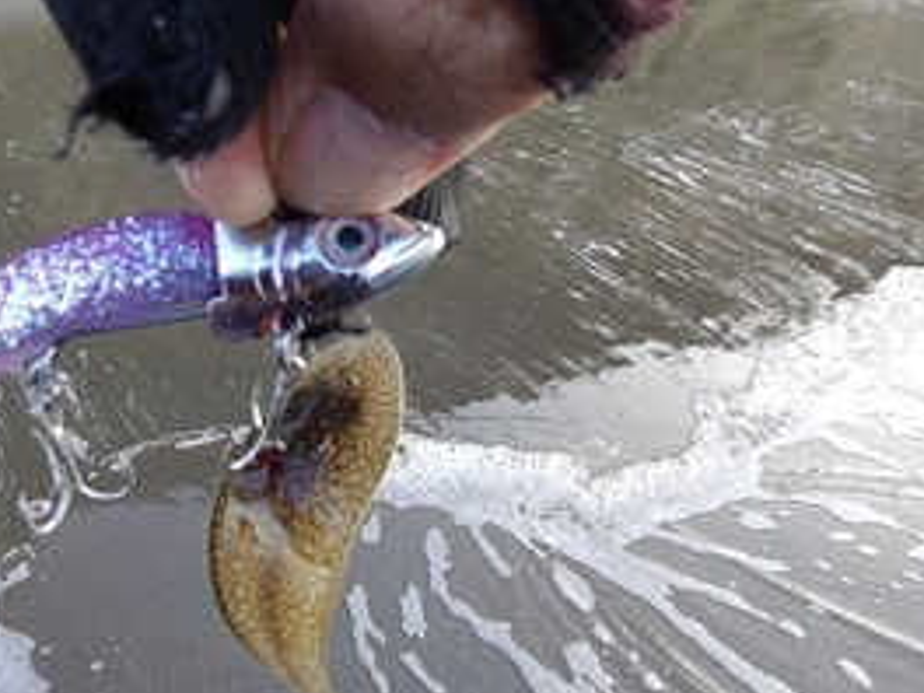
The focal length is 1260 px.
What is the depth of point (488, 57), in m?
0.119
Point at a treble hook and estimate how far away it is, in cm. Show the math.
Position in the image: (61, 453)
Endpoints: (40, 358), (68, 512)
Size in pixels = sqrt((68 - 40)^2 + (512 - 358)^2) = 157 px
True size ≈ 2.7 cm
Depth = focal length * true size / size in pixels = 1260 * 2.7 / 157 = 21.7 cm
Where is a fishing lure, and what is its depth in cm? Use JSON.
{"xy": [110, 299], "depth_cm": 18.1}
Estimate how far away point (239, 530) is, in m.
0.207
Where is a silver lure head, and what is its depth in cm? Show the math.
Position in the image: (313, 267)
Endpoints: (208, 306), (442, 236)
Size in pixels = sqrt((442 - 208)^2 + (306 - 236)^2) = 244 px
True size ≈ 3.2 cm
Depth = focal length * true size / size in pixels = 1260 * 3.2 / 244 = 16.5 cm
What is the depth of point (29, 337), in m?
0.188
